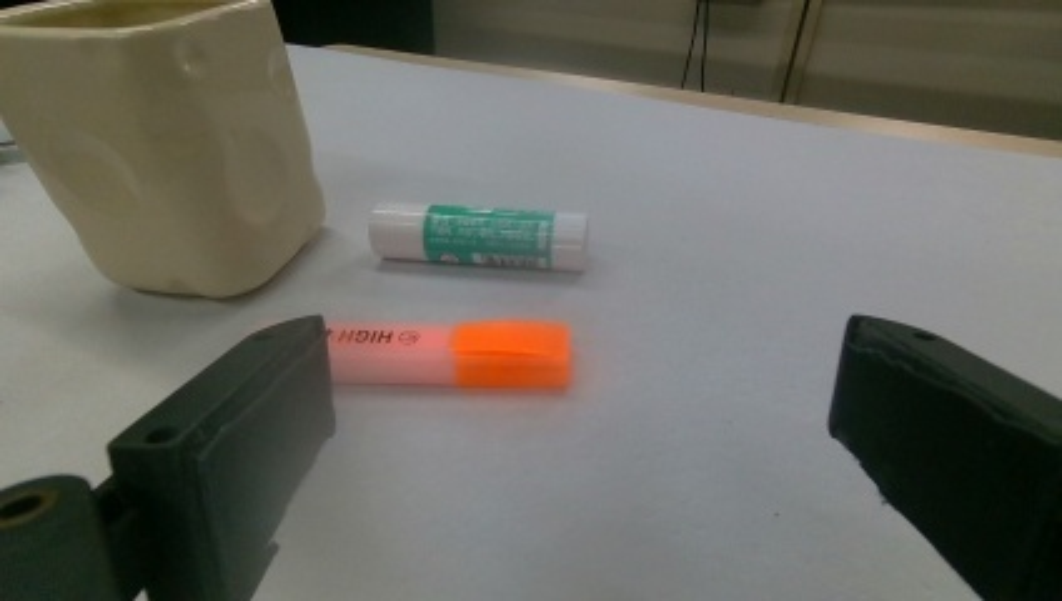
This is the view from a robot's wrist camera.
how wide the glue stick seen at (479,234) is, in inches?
about 1 in
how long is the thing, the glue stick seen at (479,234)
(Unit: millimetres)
about 97 mm
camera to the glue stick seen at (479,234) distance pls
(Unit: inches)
about 9 in
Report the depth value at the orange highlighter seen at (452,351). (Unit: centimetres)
about 18 cm
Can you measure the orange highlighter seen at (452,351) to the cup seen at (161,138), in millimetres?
about 121 mm
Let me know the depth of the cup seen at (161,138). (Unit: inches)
about 7 in
